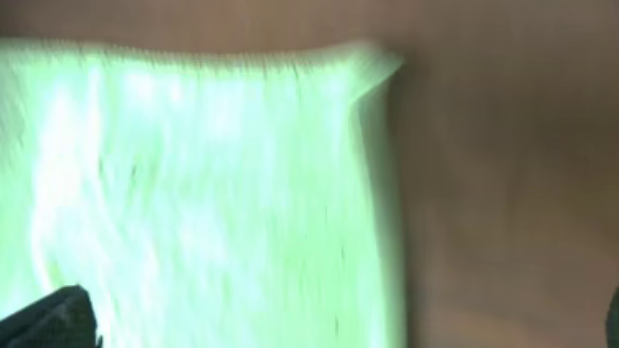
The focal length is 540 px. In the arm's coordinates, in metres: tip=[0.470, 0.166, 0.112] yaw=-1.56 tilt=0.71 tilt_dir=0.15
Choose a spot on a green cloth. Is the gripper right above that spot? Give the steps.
Green cloth: pixel (155, 177)
Where the gripper would land: (379, 302)
Offset right in the picture ≈ -0.095 m
Offset up in the picture ≈ 0.050 m
Picture right, in the arm's axes = (cos(yaw), sin(yaw)) = (cos(-1.56), sin(-1.56)) = (0.011, -1.000)
Picture up, in the arm's axes = (-sin(yaw), cos(yaw)) = (1.000, 0.011)
Move = offset right × picture right + offset up × picture up = -0.095 × (0.011, -1.000) + 0.050 × (1.000, 0.011) = (0.049, 0.096) m
Target = tip + move = (0.470, 0.166) + (0.049, 0.096) = (0.519, 0.262) m
Length of the move = √(0.049² + 0.096²) = 0.108 m
Lined up (within 0.02 m)? 0.108 ≥ 0.02, so no
